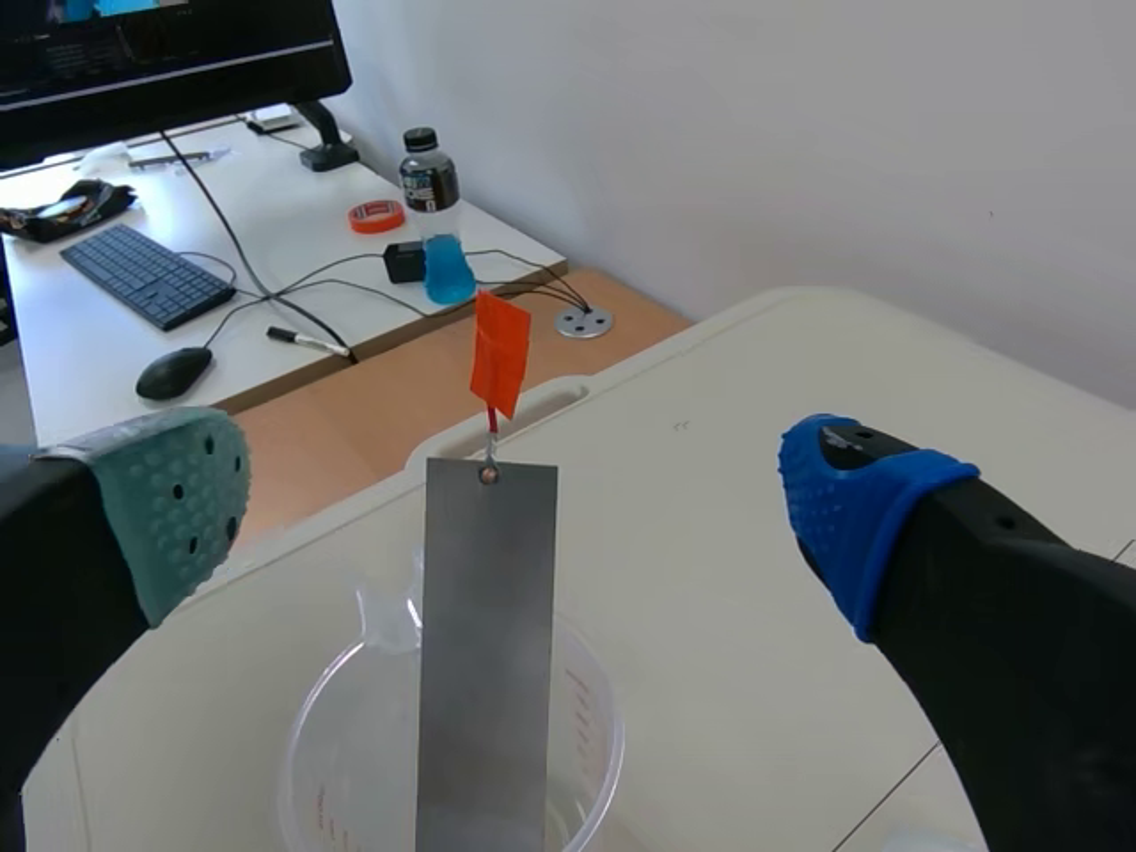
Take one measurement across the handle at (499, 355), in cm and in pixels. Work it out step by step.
Actual size ≈ 3.2 cm
Edge pixels: (496, 410), (503, 300)
Apparent size = √((503 - 496)² + (410 - 300)²) = 110 px
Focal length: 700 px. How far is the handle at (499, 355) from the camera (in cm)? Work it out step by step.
Depth = focal length · actual size / apparent size = 700 · 3.2 / 110 = 20.4 cm
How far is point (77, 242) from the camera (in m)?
1.20
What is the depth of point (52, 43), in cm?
96.6
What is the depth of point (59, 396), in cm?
85.7
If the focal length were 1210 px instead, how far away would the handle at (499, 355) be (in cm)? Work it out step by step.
Depth = focal length · actual size / apparent size = 1210 · 3.2 / 110 = 35.2 cm
